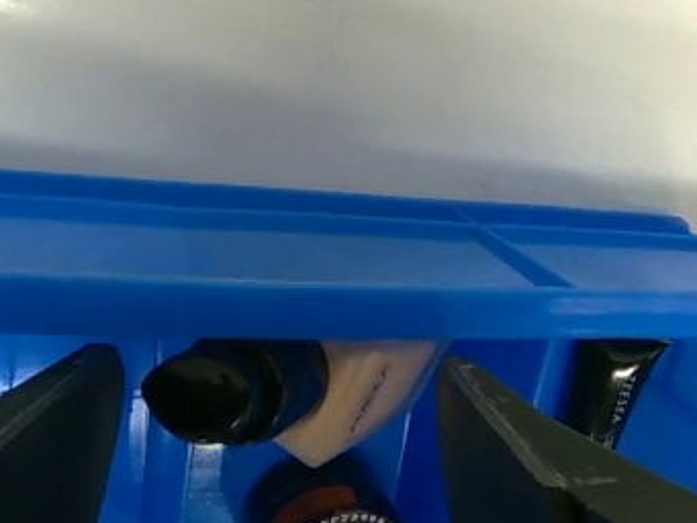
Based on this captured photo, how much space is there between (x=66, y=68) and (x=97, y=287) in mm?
85

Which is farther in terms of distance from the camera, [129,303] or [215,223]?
[215,223]

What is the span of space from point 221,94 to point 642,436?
7.04 inches

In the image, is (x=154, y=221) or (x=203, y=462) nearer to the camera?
(x=154, y=221)

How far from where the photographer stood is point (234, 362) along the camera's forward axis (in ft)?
0.46

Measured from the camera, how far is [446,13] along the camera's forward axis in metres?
0.22

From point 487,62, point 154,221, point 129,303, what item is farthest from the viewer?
point 487,62

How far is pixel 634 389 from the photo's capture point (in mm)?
255

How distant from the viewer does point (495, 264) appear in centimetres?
18.2

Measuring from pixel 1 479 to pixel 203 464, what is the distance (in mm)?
147

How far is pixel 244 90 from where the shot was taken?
20.6 cm

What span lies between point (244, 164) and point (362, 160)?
33mm

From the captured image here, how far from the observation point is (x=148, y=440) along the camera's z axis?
22.8cm

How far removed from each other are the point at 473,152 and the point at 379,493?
103 mm

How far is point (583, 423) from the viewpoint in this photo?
260 millimetres

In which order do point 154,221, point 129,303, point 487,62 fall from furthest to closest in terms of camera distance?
point 487,62
point 154,221
point 129,303

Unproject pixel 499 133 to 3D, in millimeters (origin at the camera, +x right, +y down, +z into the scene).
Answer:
(43, -36, 233)

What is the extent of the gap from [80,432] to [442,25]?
0.475ft

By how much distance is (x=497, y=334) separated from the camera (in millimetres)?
154

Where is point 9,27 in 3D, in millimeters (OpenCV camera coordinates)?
(-79, -54, 183)

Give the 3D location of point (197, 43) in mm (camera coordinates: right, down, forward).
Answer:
(-38, -54, 198)

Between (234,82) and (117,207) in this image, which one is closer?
(117,207)

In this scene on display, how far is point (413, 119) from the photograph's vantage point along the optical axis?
0.22 m
